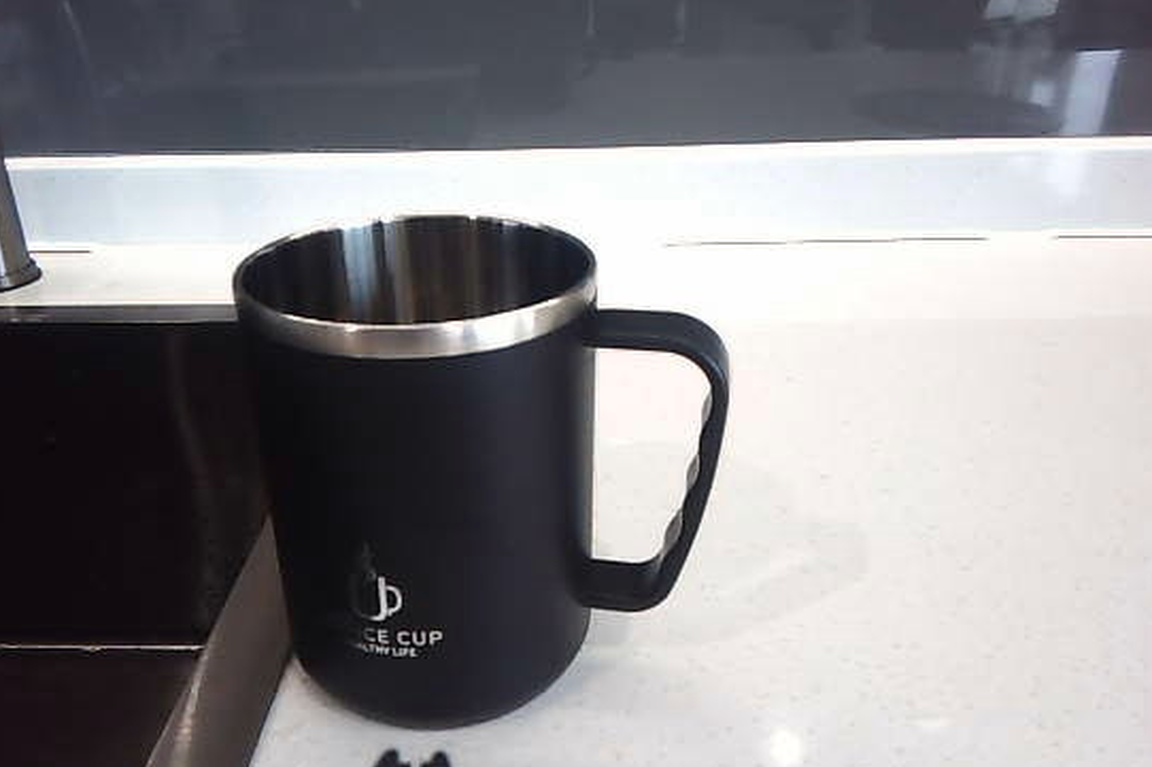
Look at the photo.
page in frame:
no
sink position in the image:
20,527
